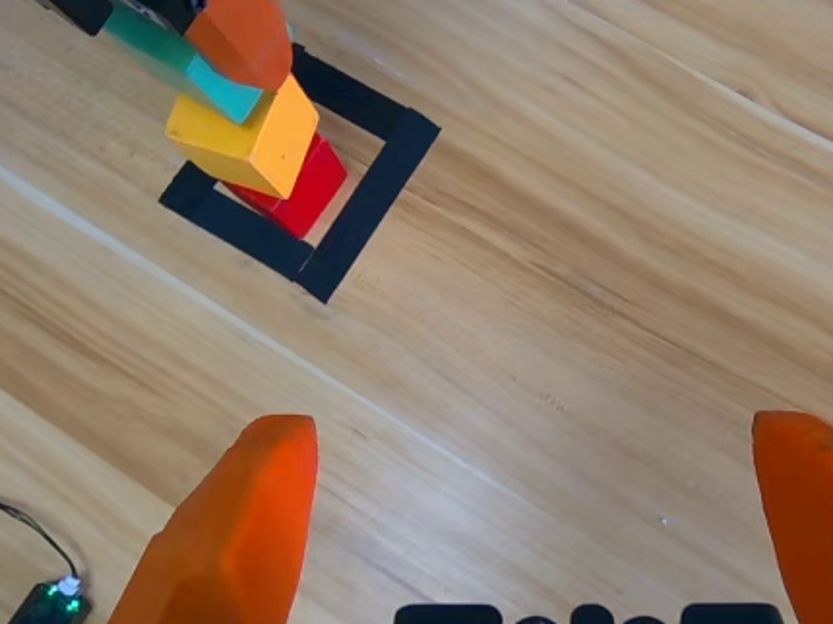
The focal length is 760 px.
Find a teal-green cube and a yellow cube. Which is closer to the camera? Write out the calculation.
Teal-green cube: pixel (154, 43), depth ≈ 23.8 cm
Yellow cube: pixel (258, 154), depth ≈ 29.1 cm
Comparison: 23.8 < 29.1
Answer: teal-green cube
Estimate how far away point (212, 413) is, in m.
0.359
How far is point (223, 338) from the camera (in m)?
0.363
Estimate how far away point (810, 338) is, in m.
0.345
